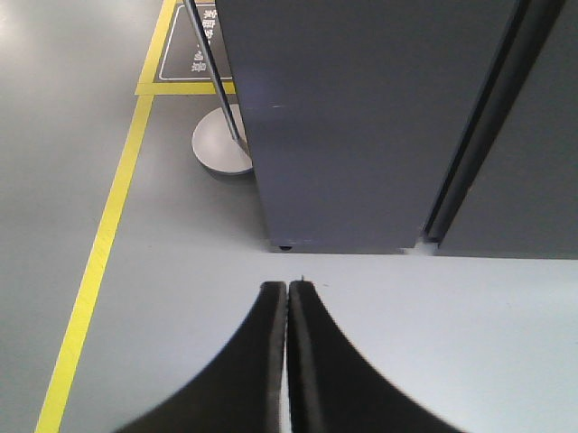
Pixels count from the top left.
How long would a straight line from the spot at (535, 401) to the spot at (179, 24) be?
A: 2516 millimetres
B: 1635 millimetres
B
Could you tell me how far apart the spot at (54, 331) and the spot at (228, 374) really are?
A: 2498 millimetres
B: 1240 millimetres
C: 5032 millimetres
B
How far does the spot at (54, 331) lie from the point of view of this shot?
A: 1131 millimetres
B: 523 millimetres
A
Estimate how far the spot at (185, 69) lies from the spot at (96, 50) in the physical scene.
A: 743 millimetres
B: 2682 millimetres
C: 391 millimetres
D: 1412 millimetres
C
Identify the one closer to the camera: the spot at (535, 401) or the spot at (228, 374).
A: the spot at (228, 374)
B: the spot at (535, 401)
A
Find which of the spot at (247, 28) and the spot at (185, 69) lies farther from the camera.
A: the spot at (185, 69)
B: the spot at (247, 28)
A
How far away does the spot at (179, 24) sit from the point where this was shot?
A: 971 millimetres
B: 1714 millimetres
B
